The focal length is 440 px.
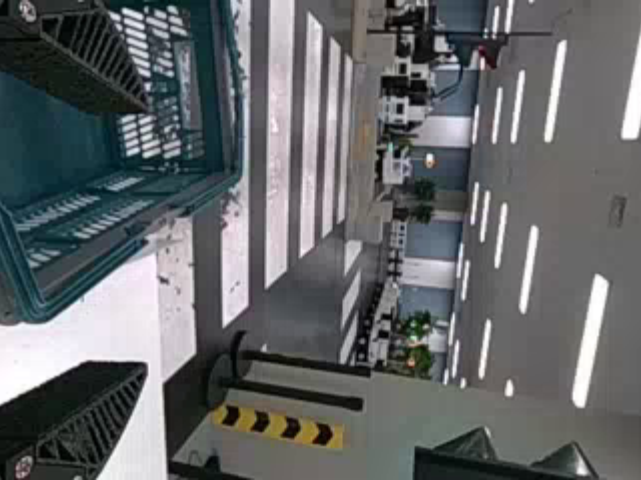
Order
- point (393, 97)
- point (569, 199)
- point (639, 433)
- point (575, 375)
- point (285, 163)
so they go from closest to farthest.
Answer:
point (639, 433), point (285, 163), point (575, 375), point (569, 199), point (393, 97)

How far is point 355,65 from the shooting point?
6.184 metres

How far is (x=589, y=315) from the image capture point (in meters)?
3.893

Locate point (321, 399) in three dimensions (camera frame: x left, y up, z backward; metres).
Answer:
(-0.005, -0.884, -2.413)

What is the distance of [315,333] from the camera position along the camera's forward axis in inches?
208.91

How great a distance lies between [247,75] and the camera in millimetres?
2632

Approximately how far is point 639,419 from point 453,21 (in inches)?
495.69

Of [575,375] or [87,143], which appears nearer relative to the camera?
[87,143]

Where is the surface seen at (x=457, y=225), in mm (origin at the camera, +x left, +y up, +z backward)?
(-4385, 487, -13995)

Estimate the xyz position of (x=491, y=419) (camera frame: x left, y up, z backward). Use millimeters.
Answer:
(-1055, -1106, -2691)

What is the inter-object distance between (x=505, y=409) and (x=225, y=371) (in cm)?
179.1

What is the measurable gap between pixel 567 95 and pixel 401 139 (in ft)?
15.930

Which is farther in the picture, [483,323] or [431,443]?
[483,323]

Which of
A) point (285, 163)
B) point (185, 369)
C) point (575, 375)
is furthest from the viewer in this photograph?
point (575, 375)

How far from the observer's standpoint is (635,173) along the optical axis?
11.065 feet

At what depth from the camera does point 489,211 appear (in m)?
9.715

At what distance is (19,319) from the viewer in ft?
0.743

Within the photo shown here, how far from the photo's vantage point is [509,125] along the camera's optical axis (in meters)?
8.449

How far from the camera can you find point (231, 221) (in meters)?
2.622

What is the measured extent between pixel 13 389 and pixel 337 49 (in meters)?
5.143

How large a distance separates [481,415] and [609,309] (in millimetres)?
1701

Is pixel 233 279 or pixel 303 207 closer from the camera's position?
pixel 233 279

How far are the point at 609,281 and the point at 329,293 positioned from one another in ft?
10.683
